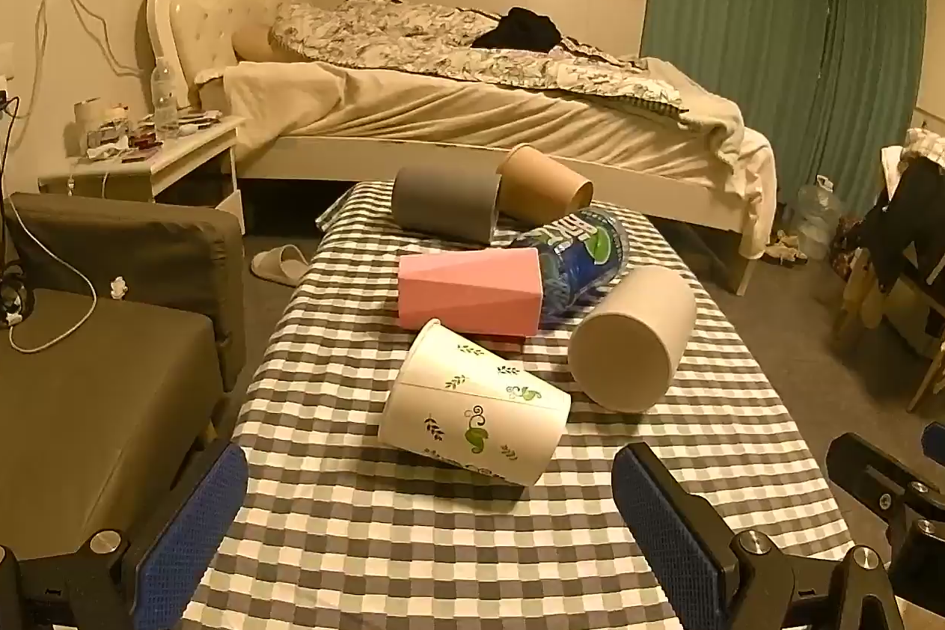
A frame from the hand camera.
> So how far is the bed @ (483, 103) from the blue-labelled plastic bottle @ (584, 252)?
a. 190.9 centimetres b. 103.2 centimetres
b. 103.2 centimetres
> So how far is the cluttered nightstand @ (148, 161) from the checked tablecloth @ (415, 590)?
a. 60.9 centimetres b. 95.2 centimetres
b. 95.2 centimetres
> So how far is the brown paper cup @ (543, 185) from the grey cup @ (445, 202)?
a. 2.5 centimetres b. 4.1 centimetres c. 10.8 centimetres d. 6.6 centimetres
c. 10.8 centimetres
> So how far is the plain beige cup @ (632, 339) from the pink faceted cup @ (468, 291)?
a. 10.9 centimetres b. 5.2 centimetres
a. 10.9 centimetres
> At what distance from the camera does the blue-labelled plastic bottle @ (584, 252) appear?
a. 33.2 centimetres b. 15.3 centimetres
a. 33.2 centimetres
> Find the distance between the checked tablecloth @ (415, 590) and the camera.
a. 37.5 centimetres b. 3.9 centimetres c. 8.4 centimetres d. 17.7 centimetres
d. 17.7 centimetres
